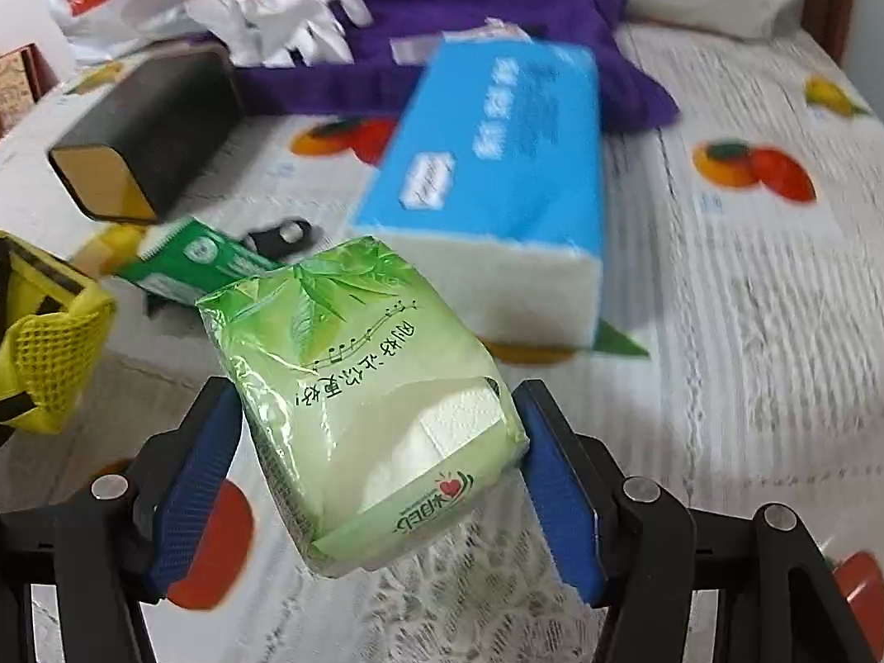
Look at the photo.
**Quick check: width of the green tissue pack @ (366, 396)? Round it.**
Roughly 5cm.

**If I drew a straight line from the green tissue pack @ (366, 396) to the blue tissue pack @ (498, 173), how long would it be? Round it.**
They're about 10cm apart.

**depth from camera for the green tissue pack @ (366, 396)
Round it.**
I'd estimate 10cm.

